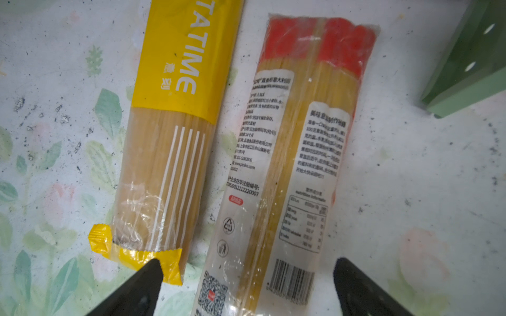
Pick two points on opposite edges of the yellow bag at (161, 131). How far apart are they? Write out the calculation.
Real span ≈ 7.1 cm
Opposite edges: (128, 123), (212, 143)
Span in the image = √((212 - 128)² + (143 - 123)²) = 86 px
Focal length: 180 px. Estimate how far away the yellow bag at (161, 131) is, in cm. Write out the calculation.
Depth = focal length · real span / span in the image = 180 · 7.1 / 86 = 14.9 cm
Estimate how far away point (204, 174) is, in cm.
15.2
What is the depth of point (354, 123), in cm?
15.1
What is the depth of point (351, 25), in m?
0.129
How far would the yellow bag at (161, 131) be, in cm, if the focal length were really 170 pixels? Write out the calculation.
Depth = focal length · real span / span in the image = 170 · 7.1 / 86 = 14.0 cm
